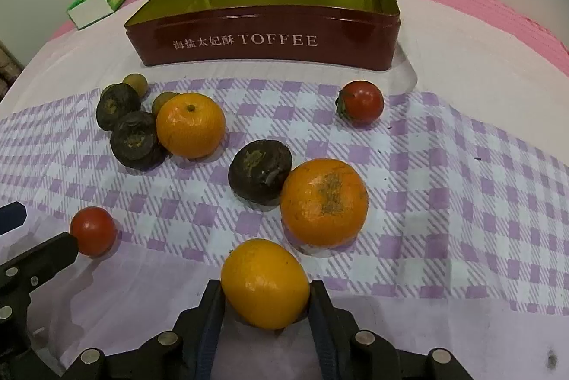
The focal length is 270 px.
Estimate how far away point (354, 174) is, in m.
0.114
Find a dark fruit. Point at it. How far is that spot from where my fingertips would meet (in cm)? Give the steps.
Where the fingertips would meet: at (266, 292), depth ≈ 12.9 cm
Dark fruit: at (259, 176), depth ≈ 12.9 cm
Forward = object depth − fingertip depth = 12.9 − 12.9 = 0.0 cm
Right of the fingertips ≈ -0.4 cm
Down from the fingertips ≈ -5.7 cm
Distance = √(forward² + right² + down²) = √(0.0² + (-0.4)² + (-5.7)²) = 5.7 cm
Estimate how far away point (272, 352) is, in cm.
11.8
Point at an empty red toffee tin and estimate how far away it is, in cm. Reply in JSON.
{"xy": [266, 42], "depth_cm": 17.3}
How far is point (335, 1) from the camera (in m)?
0.218
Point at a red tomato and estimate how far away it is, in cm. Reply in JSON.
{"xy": [93, 230], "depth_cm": 13.4}
